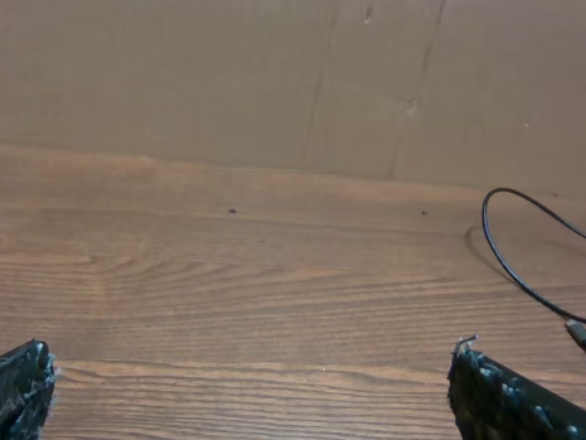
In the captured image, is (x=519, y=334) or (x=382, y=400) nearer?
(x=382, y=400)

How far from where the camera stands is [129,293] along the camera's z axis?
340 mm

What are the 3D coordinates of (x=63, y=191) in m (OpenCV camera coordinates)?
(-0.272, -0.034, 0.462)

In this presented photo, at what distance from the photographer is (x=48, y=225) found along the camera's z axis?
1.316 ft

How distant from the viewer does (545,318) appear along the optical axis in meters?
0.422

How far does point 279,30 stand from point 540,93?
407mm

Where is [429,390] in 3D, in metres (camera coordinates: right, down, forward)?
(0.101, 0.128, 0.315)

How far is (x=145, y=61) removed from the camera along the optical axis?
0.527 m

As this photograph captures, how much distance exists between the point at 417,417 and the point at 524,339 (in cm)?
15.9

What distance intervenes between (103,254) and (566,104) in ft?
2.280

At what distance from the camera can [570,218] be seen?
65.1cm

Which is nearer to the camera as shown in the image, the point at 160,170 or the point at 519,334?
the point at 519,334

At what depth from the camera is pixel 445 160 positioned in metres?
0.677

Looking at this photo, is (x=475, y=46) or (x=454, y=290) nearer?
(x=454, y=290)

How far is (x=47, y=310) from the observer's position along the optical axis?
1.003 ft

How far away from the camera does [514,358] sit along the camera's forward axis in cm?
36.3

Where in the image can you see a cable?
(521, 283)

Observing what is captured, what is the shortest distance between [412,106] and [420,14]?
0.124 meters
